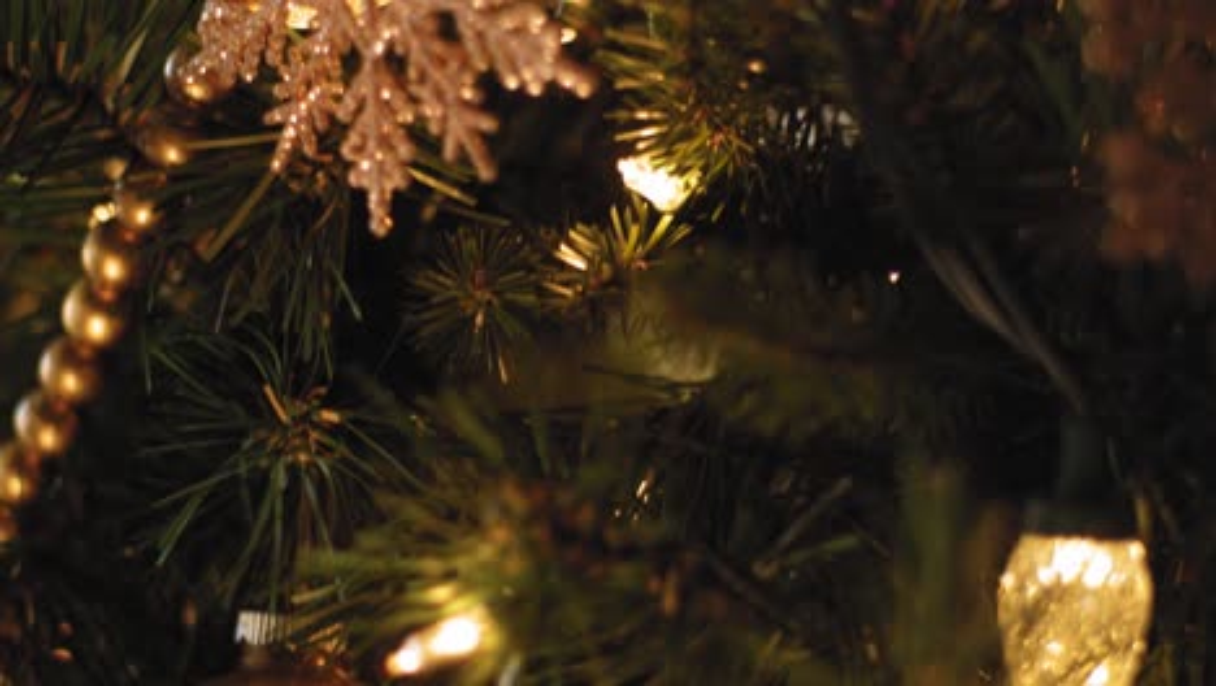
Prompt: Which lies at the greater depth: the shiny gold bauble at pixel [110, 258] or the string light at pixel [437, 645]?
Response: the shiny gold bauble

